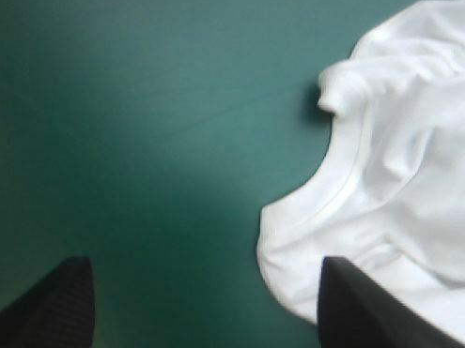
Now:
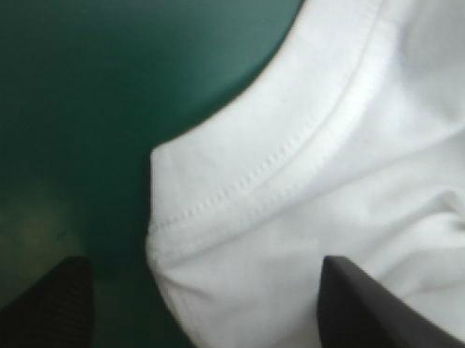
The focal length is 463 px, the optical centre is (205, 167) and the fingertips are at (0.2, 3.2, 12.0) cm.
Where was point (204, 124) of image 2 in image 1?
[283, 198]
